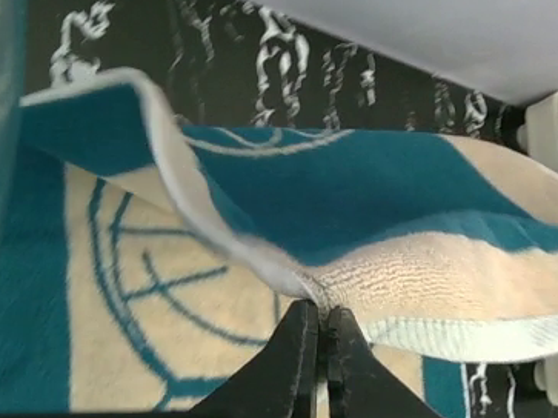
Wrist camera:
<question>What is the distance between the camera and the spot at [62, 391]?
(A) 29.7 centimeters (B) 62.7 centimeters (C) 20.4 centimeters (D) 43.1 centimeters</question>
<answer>(A)</answer>
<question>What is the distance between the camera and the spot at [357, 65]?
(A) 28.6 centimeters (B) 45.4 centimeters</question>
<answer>(B)</answer>
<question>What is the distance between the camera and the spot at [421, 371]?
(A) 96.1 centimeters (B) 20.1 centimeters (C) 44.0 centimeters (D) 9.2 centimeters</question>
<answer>(C)</answer>
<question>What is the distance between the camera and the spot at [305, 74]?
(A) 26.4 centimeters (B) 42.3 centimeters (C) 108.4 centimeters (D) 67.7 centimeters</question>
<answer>(B)</answer>
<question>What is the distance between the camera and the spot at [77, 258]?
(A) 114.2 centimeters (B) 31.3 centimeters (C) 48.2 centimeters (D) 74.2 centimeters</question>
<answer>(B)</answer>
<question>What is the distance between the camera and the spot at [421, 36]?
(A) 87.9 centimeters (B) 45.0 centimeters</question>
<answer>(B)</answer>
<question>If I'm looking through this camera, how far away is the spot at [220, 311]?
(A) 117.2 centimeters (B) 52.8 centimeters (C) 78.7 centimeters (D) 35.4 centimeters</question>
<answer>(D)</answer>
